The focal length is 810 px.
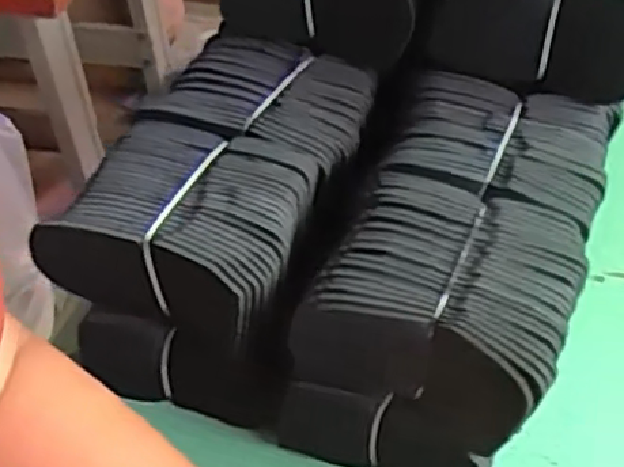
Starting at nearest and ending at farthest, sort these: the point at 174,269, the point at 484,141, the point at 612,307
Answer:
the point at 174,269 → the point at 484,141 → the point at 612,307

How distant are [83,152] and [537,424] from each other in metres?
1.276

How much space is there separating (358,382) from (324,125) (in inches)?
7.25

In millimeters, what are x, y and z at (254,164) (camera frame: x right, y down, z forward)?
(-37, -45, 532)

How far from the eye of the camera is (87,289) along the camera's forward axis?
539 millimetres

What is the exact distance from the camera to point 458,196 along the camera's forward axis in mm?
506

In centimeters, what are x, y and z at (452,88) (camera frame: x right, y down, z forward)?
(10.0, -10.3, 58.1)

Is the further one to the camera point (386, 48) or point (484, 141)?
point (386, 48)

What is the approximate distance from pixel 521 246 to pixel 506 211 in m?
0.030

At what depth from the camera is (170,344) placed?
1.856ft

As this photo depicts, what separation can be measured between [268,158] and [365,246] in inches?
4.01

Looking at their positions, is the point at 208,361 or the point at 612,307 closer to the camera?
the point at 208,361

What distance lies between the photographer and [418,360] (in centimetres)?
49.1

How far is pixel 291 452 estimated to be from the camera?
0.585m

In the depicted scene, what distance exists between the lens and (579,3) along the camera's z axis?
0.534 metres

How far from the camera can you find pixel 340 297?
45.9 cm

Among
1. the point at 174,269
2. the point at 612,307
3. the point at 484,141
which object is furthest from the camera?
the point at 612,307

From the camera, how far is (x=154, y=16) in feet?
6.046

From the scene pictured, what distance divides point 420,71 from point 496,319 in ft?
0.749

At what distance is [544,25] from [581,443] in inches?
11.86

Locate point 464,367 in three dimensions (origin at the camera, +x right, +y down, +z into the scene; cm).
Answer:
(9.2, 8.1, 48.5)

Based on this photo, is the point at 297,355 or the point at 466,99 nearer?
the point at 297,355

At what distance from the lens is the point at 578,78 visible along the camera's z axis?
0.566m
